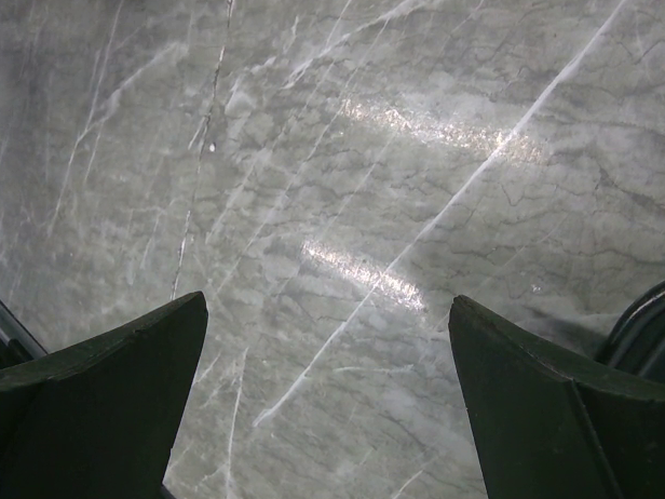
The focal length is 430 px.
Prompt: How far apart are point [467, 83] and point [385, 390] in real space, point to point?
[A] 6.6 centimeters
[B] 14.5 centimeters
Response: B

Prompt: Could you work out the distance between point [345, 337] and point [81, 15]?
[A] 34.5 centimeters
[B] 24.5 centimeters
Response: A

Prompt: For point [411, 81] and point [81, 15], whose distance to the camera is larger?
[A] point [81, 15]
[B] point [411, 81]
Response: A

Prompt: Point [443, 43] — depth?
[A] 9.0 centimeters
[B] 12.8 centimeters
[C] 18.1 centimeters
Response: C

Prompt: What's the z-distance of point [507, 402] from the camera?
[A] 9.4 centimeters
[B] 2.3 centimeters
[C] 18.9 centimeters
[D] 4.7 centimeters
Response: A

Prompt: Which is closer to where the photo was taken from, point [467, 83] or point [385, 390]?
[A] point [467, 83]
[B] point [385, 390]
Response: A

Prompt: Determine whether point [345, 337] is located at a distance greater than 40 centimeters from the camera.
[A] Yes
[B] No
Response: B

